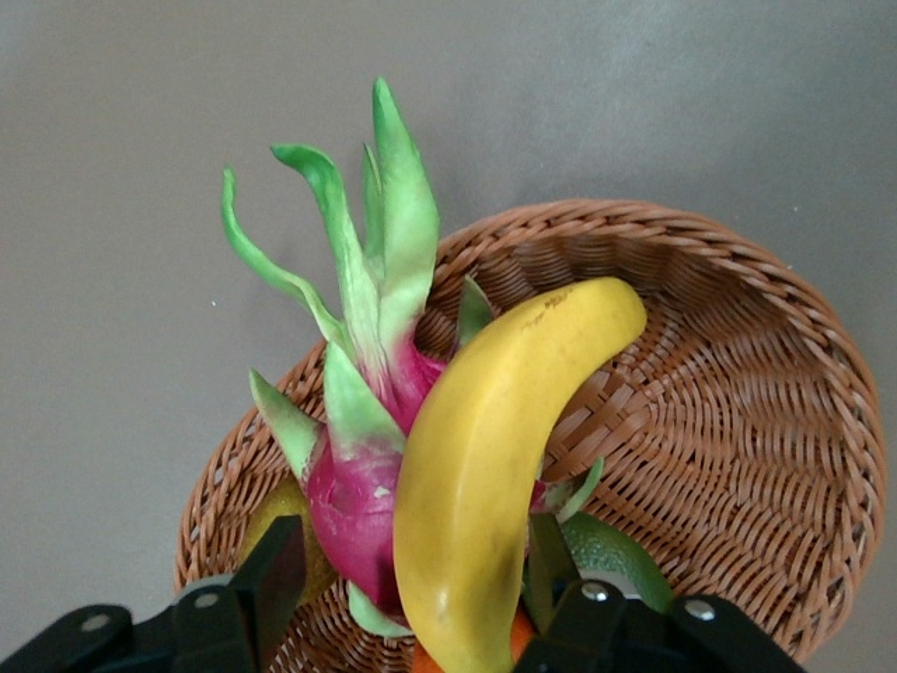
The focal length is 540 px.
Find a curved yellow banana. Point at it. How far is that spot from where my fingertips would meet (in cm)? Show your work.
Where the fingertips would meet: pixel (416, 536), depth ≈ 16.4 cm
Curved yellow banana: pixel (491, 412), depth ≈ 15.8 cm
Forward = object depth - fingertip depth = 15.8 - 16.4 = -0.6 cm
Right of the fingertips ≈ 2.2 cm
Down from the fingertips ≈ -3.8 cm
Distance = sqrt(forward^2 + right^2 + down^2) = sqrt((-0.6)^2 + 2.2^2 + (-3.8)^2) = 4.4 cm
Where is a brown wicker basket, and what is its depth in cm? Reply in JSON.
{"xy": [733, 424], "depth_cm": 26.3}
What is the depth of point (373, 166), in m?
0.189
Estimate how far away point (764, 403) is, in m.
0.247
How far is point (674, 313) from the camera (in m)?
0.257
